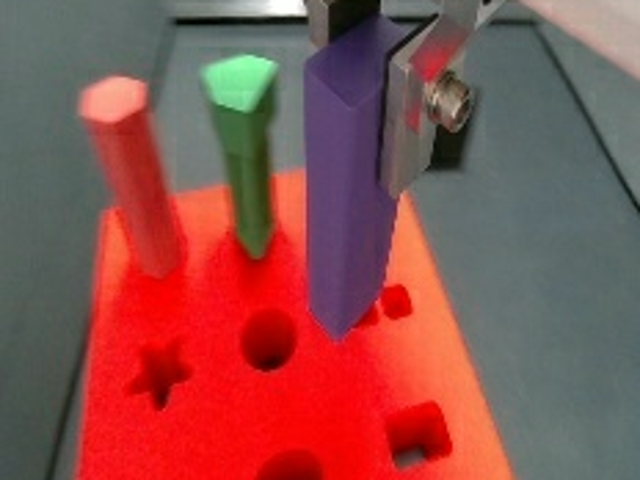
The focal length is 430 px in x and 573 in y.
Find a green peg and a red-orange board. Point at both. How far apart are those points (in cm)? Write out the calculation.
Green peg: at (241, 97), depth ~ 23.4 cm
Red-orange board: at (216, 404), depth ~ 25.2 cm
Difference in the image plane ~ 13.2 cm
Depth difference = 25.2 - 23.4 = 1.8 cm
Distance = sqrt(difference in the image plane**2 + depth difference**2) = sqrt(13.2**2 + 1.8**2) = 13.3 cm
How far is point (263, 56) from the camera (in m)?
0.535
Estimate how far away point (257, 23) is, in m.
0.574
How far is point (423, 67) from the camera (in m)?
0.110
